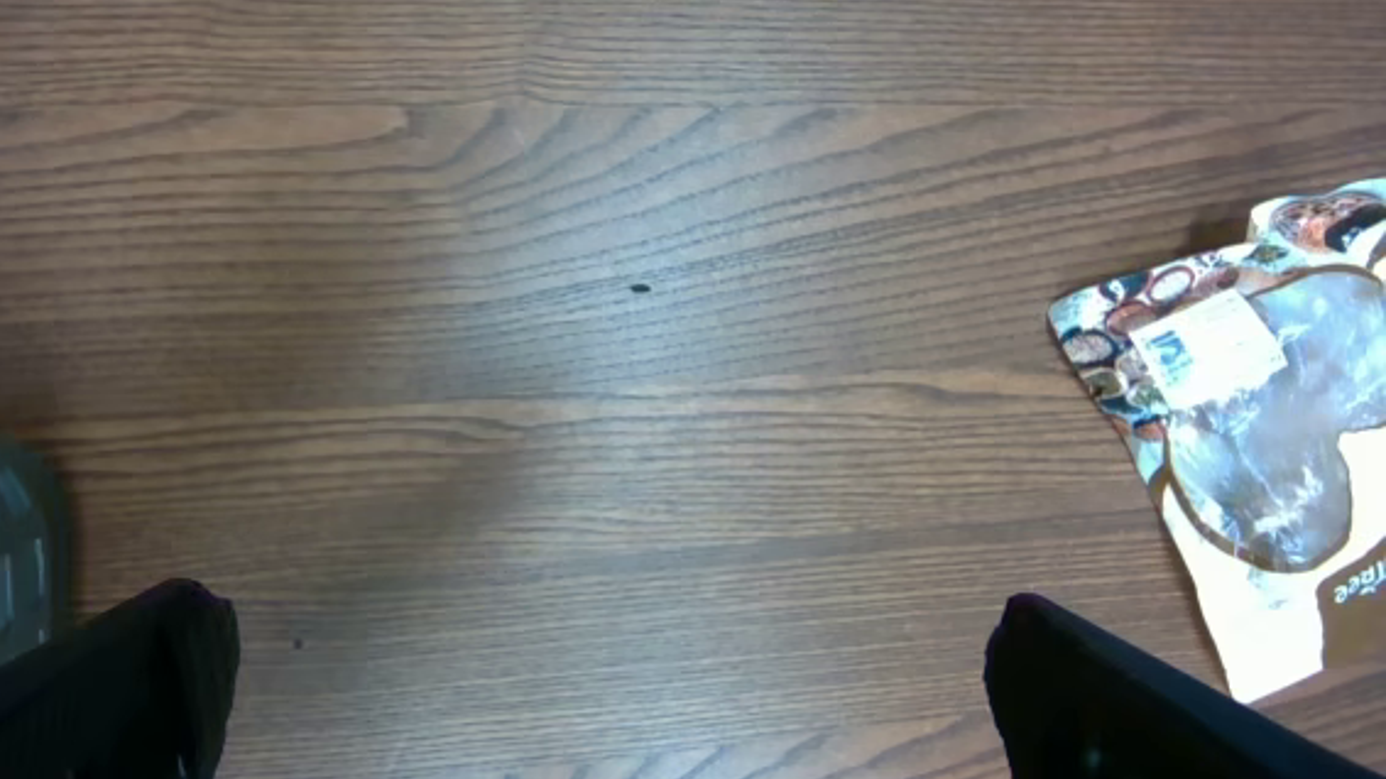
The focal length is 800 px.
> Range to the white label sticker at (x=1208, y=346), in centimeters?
It's about 35.1 centimeters away.
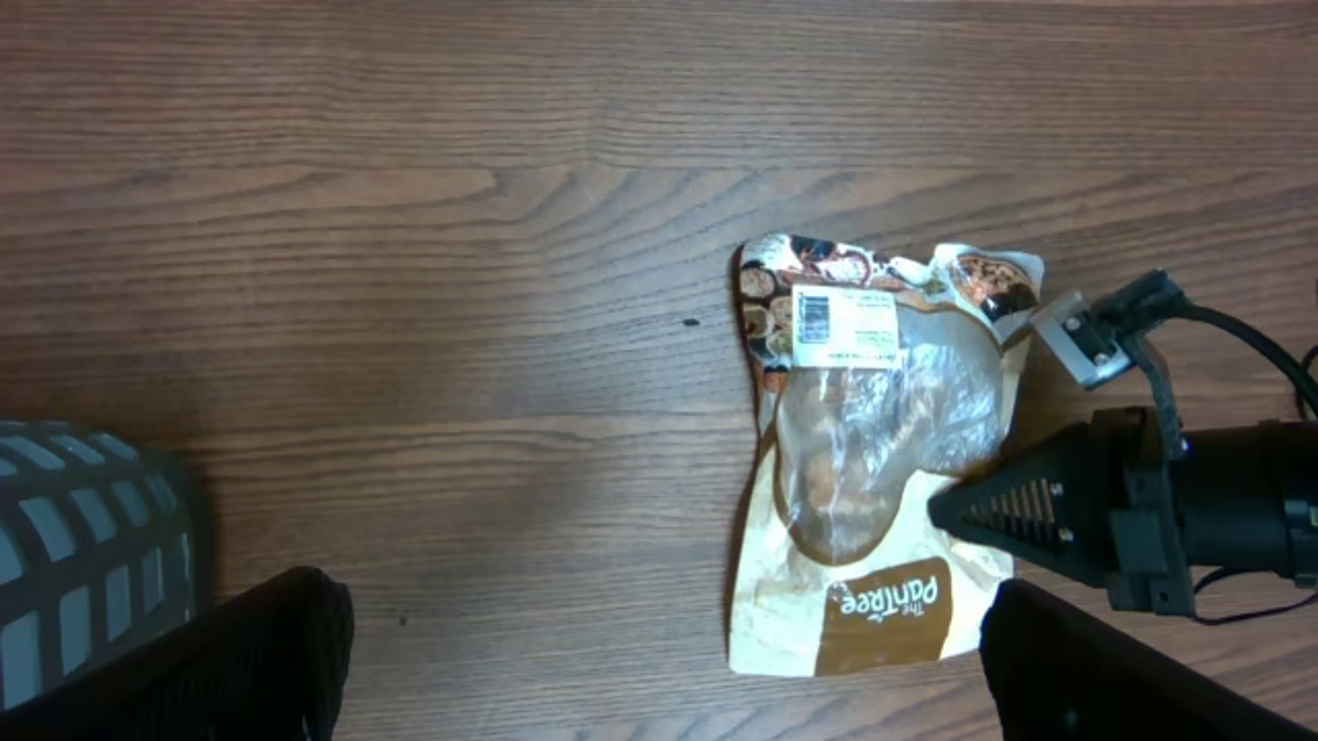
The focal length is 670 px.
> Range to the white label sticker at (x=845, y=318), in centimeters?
It's about 33.0 centimeters away.
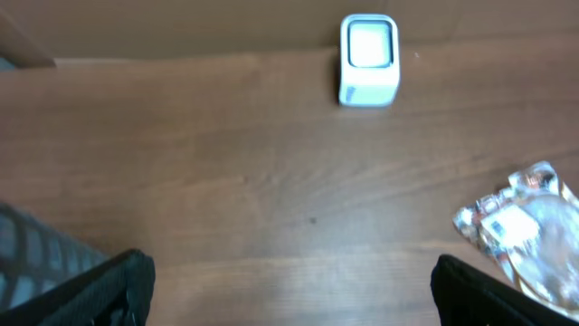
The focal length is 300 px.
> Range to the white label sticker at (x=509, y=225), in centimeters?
It's about 37.9 centimeters away.
